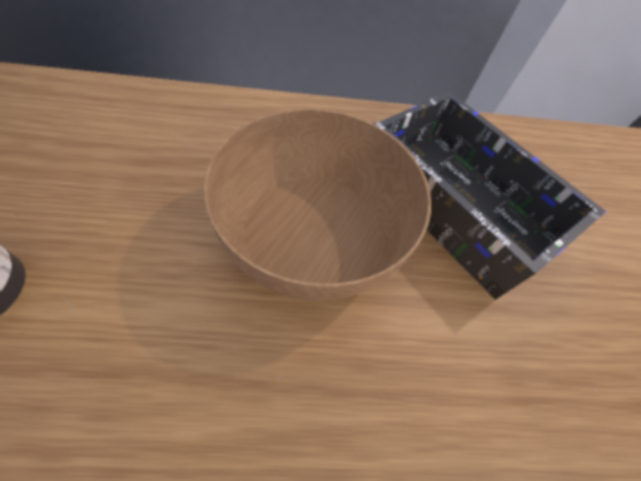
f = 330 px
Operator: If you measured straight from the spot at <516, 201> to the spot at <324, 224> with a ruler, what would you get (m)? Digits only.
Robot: 0.18
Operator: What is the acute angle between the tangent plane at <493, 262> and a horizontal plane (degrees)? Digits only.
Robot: 90
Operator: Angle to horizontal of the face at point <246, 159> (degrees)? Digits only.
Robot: 77
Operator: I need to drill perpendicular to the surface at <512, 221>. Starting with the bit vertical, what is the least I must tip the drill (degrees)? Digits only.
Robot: 0
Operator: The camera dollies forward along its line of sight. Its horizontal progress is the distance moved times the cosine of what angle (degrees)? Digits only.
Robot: 58
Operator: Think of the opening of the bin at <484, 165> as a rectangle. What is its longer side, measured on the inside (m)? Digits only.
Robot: 0.15
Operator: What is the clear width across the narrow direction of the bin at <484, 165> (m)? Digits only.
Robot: 0.08
